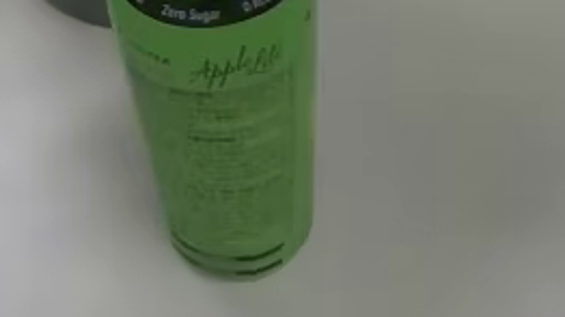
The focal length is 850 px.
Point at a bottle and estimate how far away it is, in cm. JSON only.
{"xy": [210, 5], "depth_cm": 22.4}
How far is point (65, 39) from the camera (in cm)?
44.4
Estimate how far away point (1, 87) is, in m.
0.429
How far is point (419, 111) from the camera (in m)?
0.396
